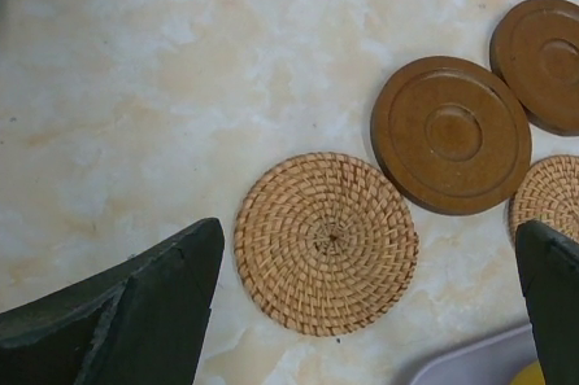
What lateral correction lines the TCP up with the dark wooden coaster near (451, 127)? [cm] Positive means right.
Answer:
5.3
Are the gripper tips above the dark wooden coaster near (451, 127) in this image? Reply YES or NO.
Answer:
NO.
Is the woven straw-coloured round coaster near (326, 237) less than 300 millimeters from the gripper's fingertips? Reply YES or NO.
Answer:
YES.
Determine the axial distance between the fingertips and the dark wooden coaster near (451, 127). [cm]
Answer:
15.5
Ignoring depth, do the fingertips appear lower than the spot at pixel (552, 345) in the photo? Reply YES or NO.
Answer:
NO.
